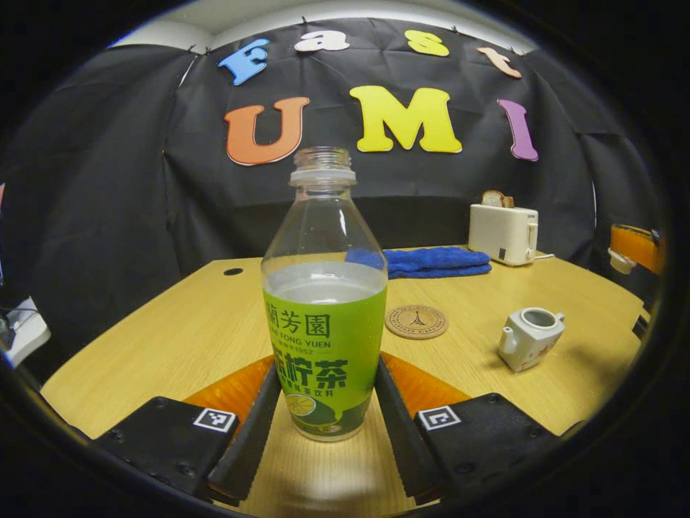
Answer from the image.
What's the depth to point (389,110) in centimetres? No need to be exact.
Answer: 64 cm.
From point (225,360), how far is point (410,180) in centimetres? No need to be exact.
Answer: 73 cm.
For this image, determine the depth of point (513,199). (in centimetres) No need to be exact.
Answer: 70 cm.
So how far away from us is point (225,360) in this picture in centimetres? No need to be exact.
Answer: 22 cm.
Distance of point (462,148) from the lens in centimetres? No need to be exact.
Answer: 67 cm.
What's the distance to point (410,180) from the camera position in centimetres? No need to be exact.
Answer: 70 cm.
